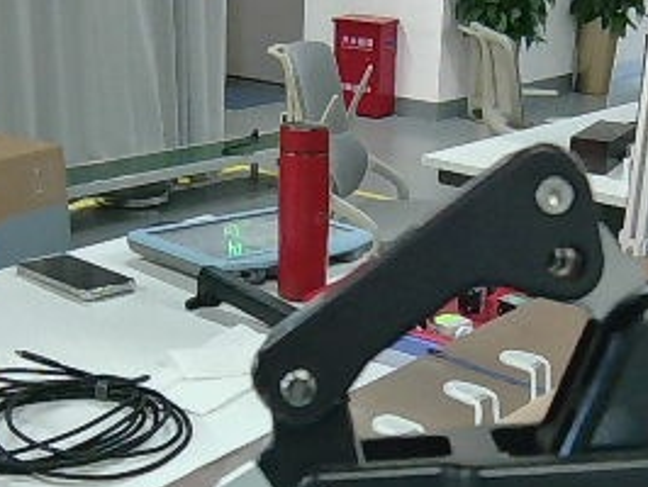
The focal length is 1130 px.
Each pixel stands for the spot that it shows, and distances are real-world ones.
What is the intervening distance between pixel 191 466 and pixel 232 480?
869 mm

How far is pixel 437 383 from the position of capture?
3.379 feet

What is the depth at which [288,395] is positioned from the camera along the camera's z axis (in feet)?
0.56

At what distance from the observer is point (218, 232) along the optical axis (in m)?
1.61

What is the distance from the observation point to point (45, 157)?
3.37m

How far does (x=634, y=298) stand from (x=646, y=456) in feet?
0.08

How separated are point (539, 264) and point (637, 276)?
0.054ft

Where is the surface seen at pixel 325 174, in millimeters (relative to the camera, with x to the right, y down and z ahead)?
(2, -85, 1414)

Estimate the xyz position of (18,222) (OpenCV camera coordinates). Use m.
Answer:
(-0.869, -0.055, 3.316)

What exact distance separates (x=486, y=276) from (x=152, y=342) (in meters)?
1.15

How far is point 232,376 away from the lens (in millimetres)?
1207

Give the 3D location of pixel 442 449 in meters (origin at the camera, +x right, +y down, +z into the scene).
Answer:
(0.020, 0.035, 0.187)

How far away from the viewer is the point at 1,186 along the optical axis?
3247mm

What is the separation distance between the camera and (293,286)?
1.44 meters

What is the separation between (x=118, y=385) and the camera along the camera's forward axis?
3.766 feet

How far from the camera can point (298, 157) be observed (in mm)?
1396
